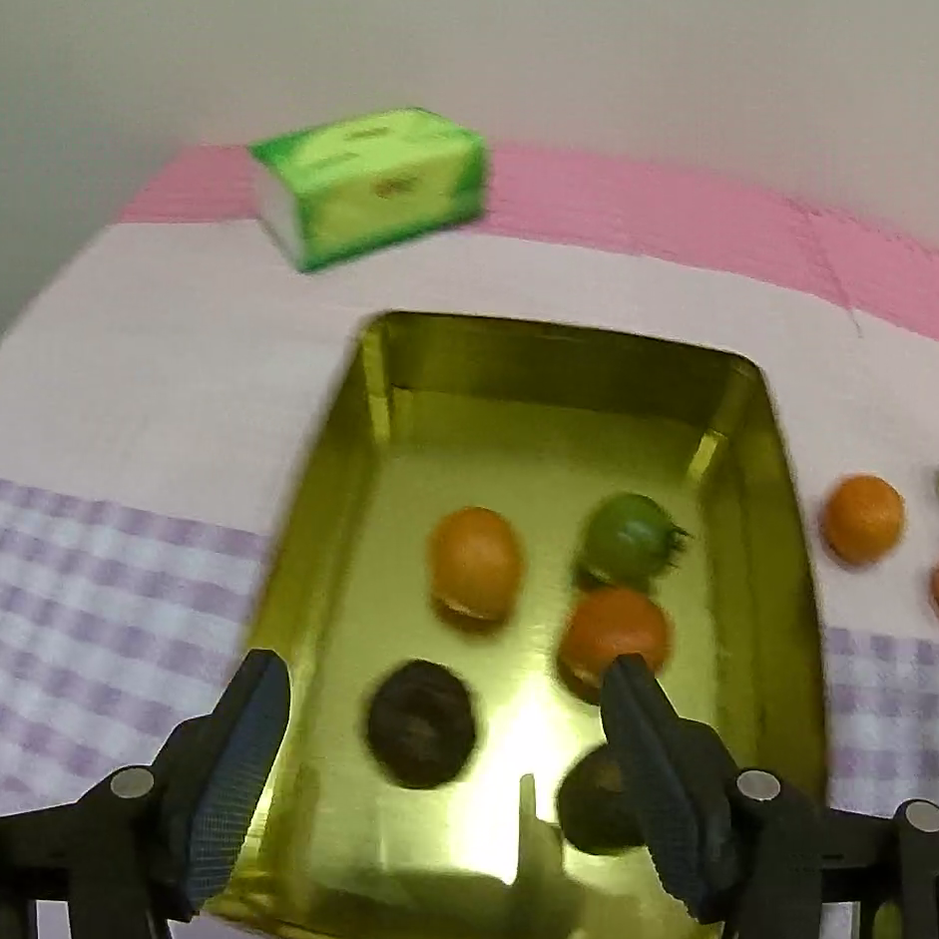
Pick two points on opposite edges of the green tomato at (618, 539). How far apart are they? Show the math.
True size ≈ 3.4 cm
Endpoints: (588, 518), (664, 573)
Apparent size = √((664 − 588)² + (573 − 518)²) = 94 px
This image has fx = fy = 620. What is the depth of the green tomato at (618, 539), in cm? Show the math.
Depth = focal length × true size / apparent size = 620 × 3.4 / 94 = 22.4 cm
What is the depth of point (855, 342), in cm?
32.0
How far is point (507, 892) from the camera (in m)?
0.17
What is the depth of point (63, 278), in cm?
37.4
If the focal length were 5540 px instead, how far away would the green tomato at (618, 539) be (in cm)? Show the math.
Depth = focal length × true size / apparent size = 5540 × 3.4 / 94 = 200.4 cm
